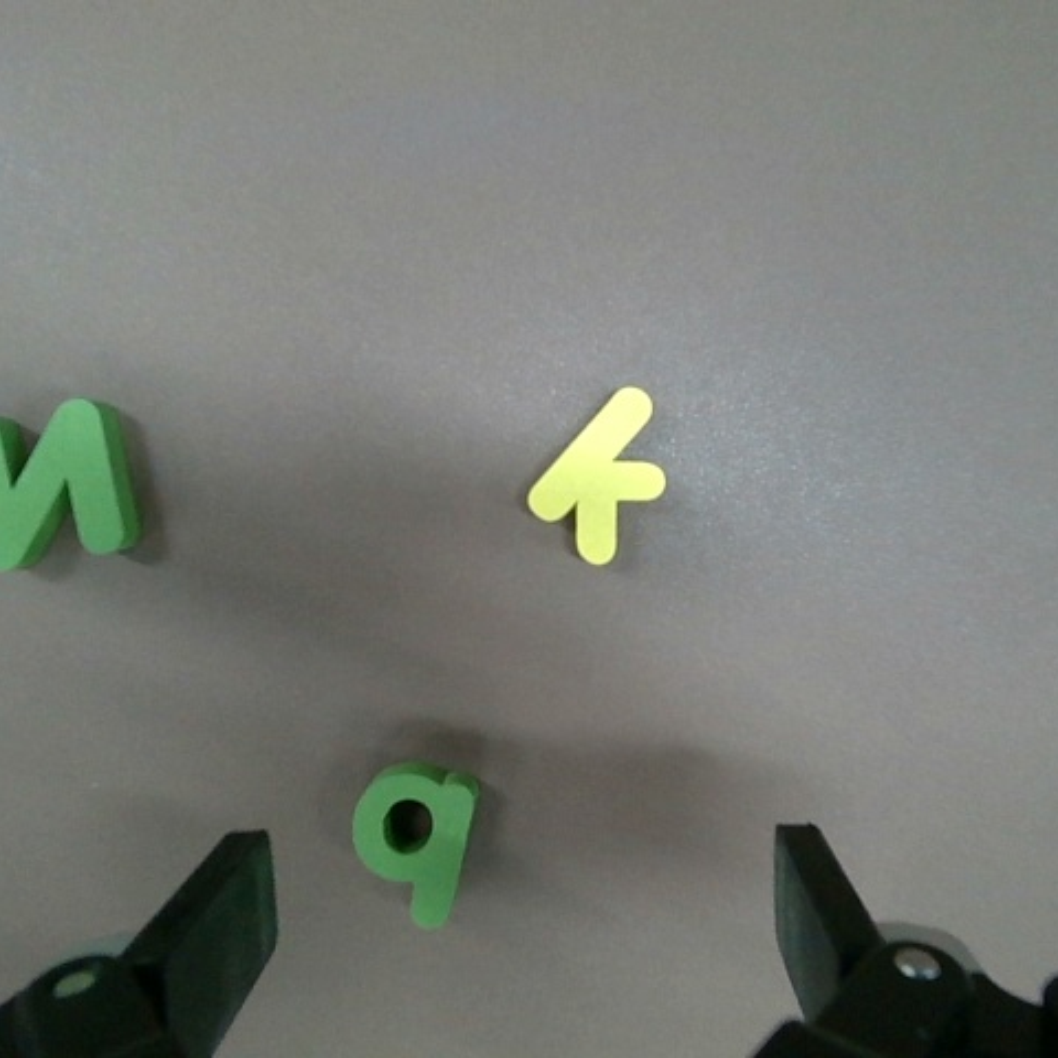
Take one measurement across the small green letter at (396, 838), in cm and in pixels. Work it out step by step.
Real size ≈ 2.4 cm
Endpoints: (353, 829), (463, 854)
Size in the image = √((463 − 353)² + (854 − 829)²) = 113 px
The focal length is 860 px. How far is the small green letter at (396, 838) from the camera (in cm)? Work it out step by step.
Depth = focal length × real size / size in the image = 860 × 2.4 / 113 = 18.3 cm
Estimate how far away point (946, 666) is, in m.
0.187
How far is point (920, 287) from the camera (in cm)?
18.1
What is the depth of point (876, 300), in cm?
18.1
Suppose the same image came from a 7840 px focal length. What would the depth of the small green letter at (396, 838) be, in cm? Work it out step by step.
Depth = focal length × real size / size in the image = 7840 × 2.4 / 113 = 166.5 cm
